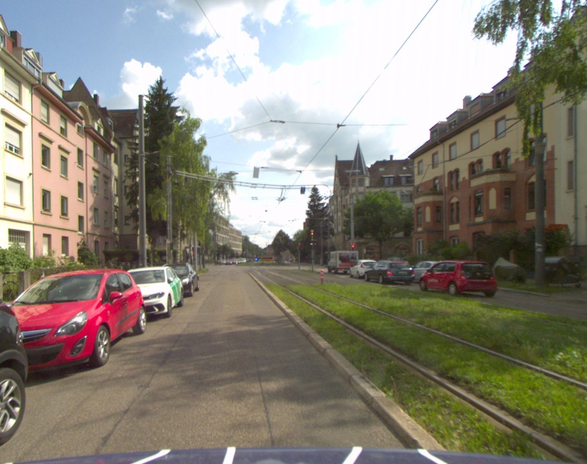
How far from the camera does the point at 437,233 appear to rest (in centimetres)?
4479

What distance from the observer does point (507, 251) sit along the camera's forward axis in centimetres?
3033

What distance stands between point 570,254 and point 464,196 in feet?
66.4

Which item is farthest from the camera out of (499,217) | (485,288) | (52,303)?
(499,217)

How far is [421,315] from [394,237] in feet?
232

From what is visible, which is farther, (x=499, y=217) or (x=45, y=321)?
(x=499, y=217)

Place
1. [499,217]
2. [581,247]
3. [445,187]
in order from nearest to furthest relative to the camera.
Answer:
[581,247], [499,217], [445,187]

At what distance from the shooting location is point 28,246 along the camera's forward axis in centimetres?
2211

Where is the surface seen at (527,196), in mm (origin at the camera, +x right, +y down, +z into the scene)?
(18109, -2625, 33736)

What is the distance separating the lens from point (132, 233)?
138 feet

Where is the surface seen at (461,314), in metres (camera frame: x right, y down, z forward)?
(4.53, 2.33, 11.20)

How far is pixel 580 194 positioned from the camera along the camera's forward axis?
27.1m

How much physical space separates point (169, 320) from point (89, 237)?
27295 mm

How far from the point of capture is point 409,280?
73.8 ft

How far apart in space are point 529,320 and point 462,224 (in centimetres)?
3378

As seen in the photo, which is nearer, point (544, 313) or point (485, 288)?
point (544, 313)

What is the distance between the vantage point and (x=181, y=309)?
1208cm

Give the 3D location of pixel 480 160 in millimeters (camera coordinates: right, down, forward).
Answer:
(17123, -6572, 39675)

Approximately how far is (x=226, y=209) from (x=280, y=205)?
41.3ft

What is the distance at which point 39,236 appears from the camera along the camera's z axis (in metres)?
23.2

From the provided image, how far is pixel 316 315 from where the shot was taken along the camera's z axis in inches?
420

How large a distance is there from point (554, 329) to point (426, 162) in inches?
1684

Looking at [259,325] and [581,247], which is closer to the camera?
[259,325]
